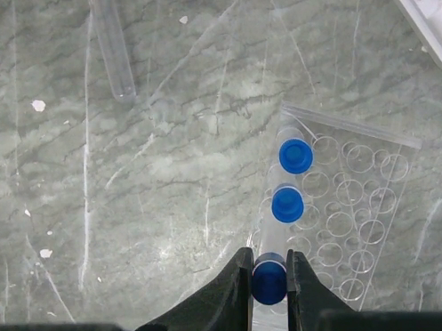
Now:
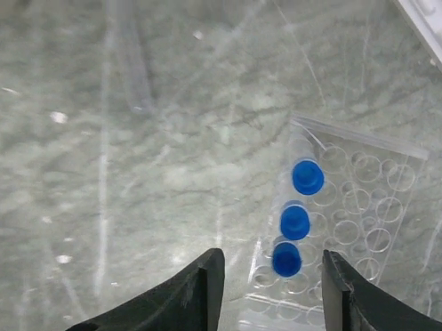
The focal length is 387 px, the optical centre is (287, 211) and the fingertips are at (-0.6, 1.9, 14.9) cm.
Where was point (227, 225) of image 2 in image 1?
[215, 217]
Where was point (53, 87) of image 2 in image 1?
[32, 74]
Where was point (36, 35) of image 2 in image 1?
[13, 18]
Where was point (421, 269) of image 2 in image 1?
[413, 260]
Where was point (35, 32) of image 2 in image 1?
[11, 15]
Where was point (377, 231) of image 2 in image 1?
[371, 223]
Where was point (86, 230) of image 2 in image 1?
[69, 224]
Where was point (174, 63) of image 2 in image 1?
[158, 48]
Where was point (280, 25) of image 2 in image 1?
[268, 10]
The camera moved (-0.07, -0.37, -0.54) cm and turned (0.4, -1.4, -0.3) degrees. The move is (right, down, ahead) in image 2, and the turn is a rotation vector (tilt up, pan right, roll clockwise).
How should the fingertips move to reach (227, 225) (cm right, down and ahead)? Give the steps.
Match in image 1: (215, 217)
Lens distortion: small
Without the rotation = (215, 217) rotated by (-0.4, 1.4, 0.3) degrees = (225, 219)
Disparity in y = 219 − 225 = -6 px, too small to triangulate
Estimated depth ≈ 25.2 cm
Right of the camera = (x − centre x) × depth / focal length = (227 − 287) × 25.2 / 387 = -3.9 cm
Down from the camera = (y − centre y) × depth / focal length = (225 − 211) × 25.2 / 387 = 0.9 cm
From the fingertips = (right, down, depth) − fingertips = (-3.9, 0.9, 25.2) − (-0.6, 1.9, 14.9) = (-3.3, -1.0, 10.3) cm
Between the fingers? no
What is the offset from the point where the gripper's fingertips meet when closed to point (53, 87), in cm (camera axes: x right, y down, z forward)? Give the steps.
Match in image 1: (32, 74)
Lens distortion: small
Without the rotation = (32, 74) rotated by (-0.4, 1.4, 0.3) degrees = (47, 78)
Disparity in y = 78 − 87 = -9 px, too small to triangulate
Estimated depth ≈ 22.4 cm
Right of the camera ≈ -13.7 cm
Down from the camera ≈ -7.3 cm
From the fingertips = (right, down, depth) − fingertips = (-13.7, -7.3, 22.4) − (-0.6, 1.9, 14.9) = (-13.1, -9.2, 7.5) cm
Between the fingers? no
